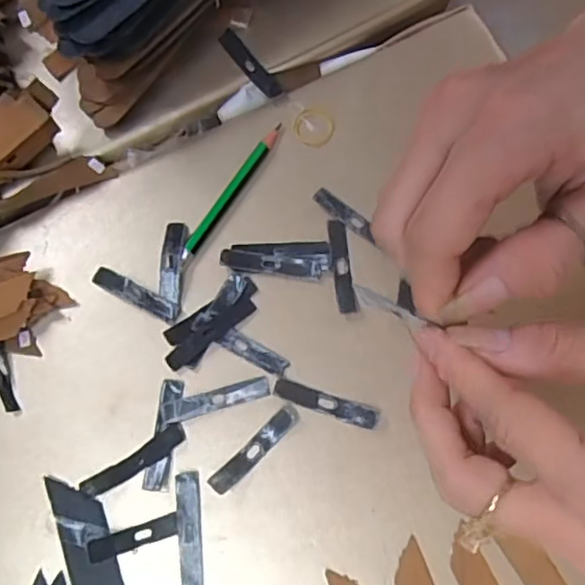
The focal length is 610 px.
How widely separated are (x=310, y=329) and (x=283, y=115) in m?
0.127

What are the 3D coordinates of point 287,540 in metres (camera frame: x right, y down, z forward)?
(-0.002, 0.117, 0.287)

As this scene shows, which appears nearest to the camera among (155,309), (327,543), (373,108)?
(327,543)

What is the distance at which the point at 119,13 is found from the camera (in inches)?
11.86

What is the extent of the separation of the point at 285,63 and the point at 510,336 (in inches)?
9.24

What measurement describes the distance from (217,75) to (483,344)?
24.2 cm

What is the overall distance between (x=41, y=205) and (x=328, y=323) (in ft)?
0.573

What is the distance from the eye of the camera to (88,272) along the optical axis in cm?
32.9

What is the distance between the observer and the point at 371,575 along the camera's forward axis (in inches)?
11.12

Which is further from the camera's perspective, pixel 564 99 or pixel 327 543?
pixel 327 543

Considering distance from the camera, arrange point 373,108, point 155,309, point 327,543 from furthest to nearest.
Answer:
point 373,108, point 155,309, point 327,543

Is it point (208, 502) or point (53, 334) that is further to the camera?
point (53, 334)

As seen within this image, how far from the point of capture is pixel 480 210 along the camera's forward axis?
17.8cm

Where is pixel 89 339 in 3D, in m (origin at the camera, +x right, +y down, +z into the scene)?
(-0.106, 0.025, 0.318)

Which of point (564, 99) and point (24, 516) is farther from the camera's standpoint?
point (24, 516)

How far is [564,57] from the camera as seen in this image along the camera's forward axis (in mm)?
188

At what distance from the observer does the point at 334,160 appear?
34.3cm

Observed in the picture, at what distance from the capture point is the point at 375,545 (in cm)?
28.6

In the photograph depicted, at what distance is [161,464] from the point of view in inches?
11.64

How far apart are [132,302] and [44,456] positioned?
0.087 metres

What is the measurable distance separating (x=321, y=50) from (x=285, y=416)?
21.6cm

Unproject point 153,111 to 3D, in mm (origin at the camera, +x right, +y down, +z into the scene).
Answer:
(-80, -104, 351)

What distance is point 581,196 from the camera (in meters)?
0.187
